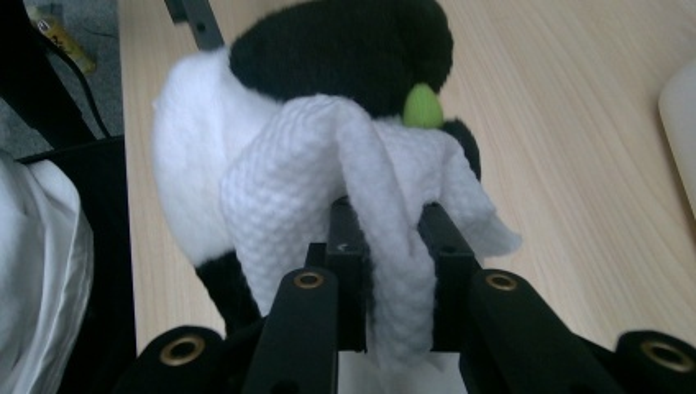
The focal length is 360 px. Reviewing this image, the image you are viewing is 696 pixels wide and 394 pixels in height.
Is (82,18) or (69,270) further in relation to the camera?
(82,18)

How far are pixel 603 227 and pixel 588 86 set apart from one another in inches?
4.91

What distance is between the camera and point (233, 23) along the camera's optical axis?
0.309 metres

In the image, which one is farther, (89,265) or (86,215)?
(86,215)

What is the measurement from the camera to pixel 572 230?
24.7 centimetres

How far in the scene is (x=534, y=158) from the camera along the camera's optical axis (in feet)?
0.878

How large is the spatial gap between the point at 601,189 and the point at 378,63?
0.754 feet

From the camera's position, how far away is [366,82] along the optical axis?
116 mm

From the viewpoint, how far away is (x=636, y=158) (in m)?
0.270

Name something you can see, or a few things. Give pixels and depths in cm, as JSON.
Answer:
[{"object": "white textured wipe", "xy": [302, 183], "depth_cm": 8.8}, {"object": "green beak", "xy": [422, 107], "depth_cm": 10.7}]

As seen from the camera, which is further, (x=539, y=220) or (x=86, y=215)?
(x=86, y=215)

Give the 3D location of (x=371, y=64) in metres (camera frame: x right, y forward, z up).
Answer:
(0.008, 0.116, 0.043)

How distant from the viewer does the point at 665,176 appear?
0.265m

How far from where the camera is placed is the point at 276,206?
0.089 meters

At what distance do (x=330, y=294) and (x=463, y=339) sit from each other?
29 mm

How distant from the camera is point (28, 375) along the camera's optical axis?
25.1cm

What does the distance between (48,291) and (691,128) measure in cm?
48.3

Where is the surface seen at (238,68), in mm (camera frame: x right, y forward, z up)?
(-36, 117, 42)
